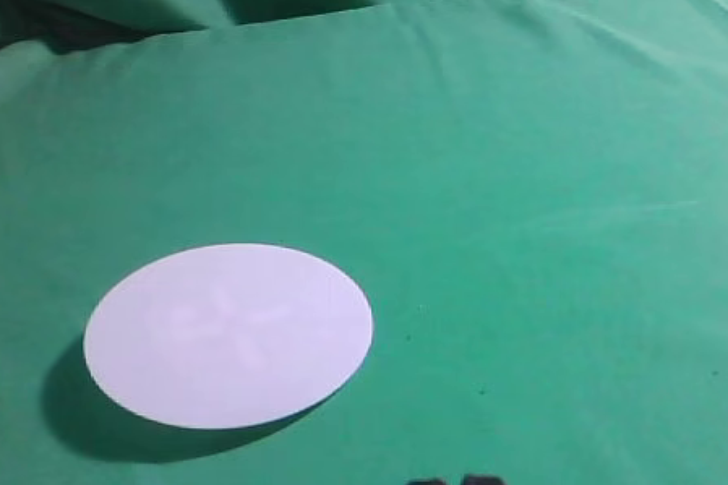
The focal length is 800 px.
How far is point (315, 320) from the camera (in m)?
0.347
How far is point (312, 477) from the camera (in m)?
0.286
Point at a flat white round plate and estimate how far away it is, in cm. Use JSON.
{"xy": [229, 334], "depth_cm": 33.9}
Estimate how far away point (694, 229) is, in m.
0.387
